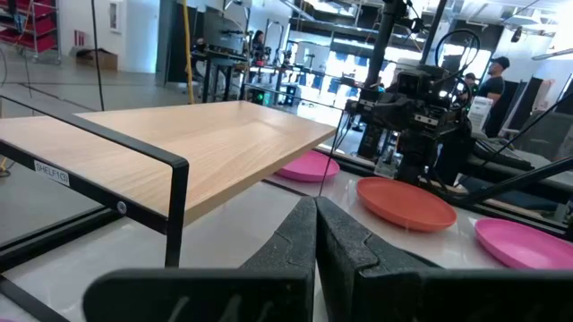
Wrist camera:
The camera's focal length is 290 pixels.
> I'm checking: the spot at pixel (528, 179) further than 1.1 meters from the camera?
no
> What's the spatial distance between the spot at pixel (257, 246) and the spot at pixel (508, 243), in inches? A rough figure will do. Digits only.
20
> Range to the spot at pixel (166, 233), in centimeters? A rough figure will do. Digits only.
16
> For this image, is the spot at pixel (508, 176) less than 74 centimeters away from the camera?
no
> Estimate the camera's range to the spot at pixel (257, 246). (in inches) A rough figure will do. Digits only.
16
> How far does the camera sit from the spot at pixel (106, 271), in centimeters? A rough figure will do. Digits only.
30
